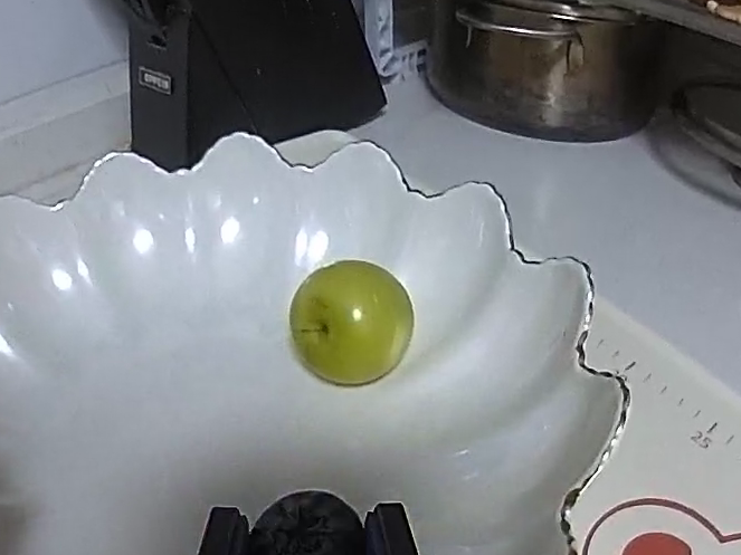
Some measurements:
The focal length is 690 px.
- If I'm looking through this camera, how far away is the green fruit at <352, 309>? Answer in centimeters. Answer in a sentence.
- In this image, the depth of the green fruit at <352, 309> is roughly 25.8 centimeters.
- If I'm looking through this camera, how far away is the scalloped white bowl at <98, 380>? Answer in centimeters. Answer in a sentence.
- In this image, the depth of the scalloped white bowl at <98, 380> is roughly 29.6 centimeters.
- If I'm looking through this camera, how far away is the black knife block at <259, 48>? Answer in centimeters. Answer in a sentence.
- In this image, the depth of the black knife block at <259, 48> is roughly 39.7 centimeters.
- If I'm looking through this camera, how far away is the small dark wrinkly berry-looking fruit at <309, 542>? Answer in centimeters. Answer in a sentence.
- In this image, the depth of the small dark wrinkly berry-looking fruit at <309, 542> is roughly 11.1 centimeters.
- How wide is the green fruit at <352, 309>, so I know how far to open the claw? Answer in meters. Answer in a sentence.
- The green fruit at <352, 309> has a width of 0.048 meters.
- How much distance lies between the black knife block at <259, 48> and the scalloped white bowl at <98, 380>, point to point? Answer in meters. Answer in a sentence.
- In the real scene, the black knife block at <259, 48> and the scalloped white bowl at <98, 380> are separated by 0.231 meters, point to point.
